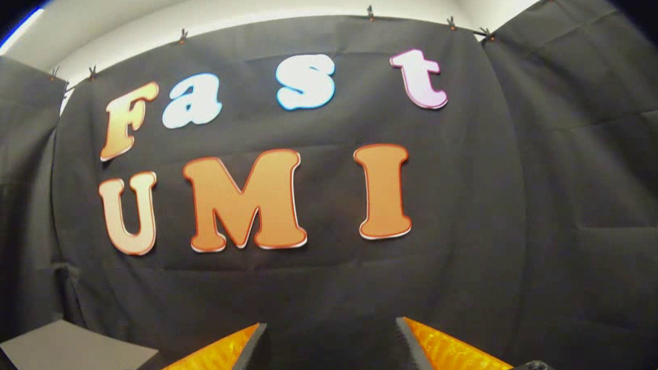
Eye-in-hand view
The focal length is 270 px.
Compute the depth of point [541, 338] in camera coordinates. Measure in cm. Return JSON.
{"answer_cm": 54.7}
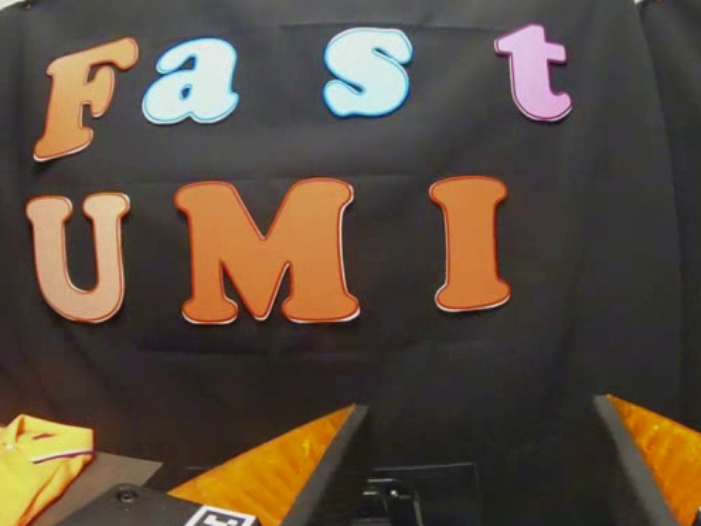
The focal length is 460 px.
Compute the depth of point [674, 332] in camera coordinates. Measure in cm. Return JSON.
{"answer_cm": 91.7}
